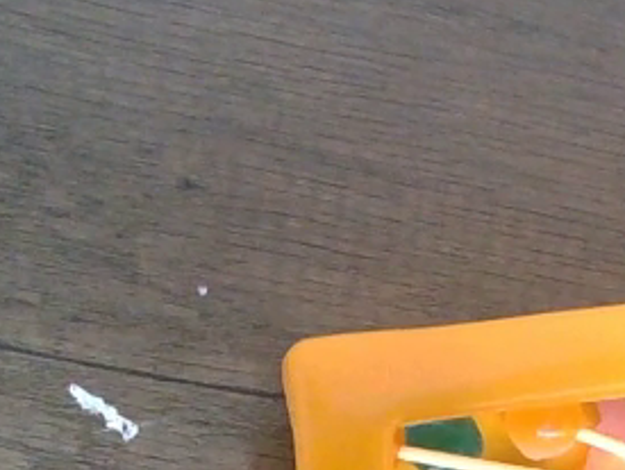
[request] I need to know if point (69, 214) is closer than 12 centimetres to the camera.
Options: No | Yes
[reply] No
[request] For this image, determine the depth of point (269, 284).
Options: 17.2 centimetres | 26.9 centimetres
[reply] 17.2 centimetres
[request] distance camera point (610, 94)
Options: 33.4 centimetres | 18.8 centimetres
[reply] 18.8 centimetres
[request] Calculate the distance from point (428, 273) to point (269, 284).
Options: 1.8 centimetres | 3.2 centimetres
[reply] 3.2 centimetres
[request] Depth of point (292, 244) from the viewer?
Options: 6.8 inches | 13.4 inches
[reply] 6.8 inches
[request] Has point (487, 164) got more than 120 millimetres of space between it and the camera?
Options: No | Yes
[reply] Yes
